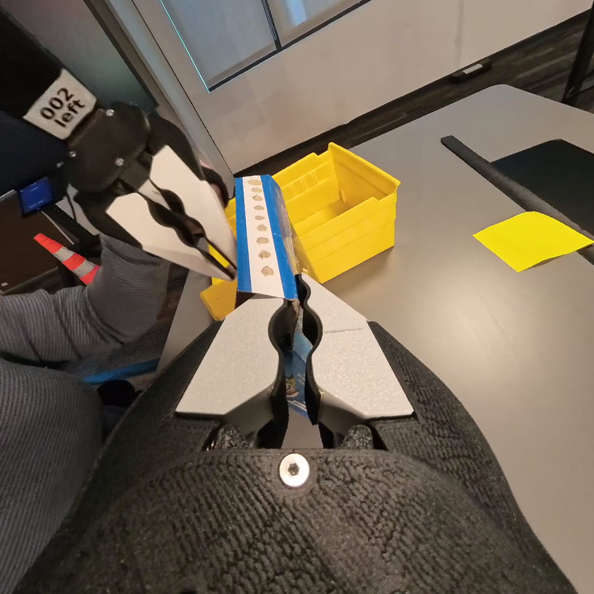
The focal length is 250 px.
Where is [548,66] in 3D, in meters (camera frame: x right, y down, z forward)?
(1.827, -1.674, 1.809)

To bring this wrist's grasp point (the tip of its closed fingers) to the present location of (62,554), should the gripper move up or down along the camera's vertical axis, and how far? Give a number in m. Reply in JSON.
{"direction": "down", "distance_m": 0.058}

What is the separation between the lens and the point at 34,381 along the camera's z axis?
318 mm

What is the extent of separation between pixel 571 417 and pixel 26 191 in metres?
2.14

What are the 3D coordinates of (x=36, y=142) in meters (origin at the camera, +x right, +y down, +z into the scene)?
(-1.236, -0.733, 1.181)

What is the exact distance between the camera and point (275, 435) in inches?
10.71

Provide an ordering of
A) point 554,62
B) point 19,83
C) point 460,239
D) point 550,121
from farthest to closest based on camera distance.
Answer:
point 554,62 → point 550,121 → point 460,239 → point 19,83

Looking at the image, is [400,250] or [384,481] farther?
[400,250]

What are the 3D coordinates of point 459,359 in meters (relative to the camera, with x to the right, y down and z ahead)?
(0.163, 0.063, 0.251)

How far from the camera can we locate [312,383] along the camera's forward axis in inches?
2.85

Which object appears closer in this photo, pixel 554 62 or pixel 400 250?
pixel 400 250

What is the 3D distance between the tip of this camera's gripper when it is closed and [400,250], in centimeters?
26.8

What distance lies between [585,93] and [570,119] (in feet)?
6.32

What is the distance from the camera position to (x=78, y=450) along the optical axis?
306 millimetres

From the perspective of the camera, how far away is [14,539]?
9.04 inches

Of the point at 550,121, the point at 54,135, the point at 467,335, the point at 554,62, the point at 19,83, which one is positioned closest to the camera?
the point at 19,83

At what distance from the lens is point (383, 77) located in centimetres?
223.4

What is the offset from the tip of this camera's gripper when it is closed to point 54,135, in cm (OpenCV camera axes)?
(-16.9, -9.9, 2.1)

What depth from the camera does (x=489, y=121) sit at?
0.47 meters

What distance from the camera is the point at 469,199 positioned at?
37.6 centimetres

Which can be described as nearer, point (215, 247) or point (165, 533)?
point (165, 533)

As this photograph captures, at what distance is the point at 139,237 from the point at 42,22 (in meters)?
1.46

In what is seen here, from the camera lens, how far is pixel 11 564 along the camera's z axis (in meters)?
0.22

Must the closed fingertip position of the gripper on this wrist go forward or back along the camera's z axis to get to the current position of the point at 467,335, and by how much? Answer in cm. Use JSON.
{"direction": "forward", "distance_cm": 10.8}

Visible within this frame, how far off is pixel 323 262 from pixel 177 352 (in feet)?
0.93

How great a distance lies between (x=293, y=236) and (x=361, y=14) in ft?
9.08

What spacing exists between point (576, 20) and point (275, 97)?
2.55m
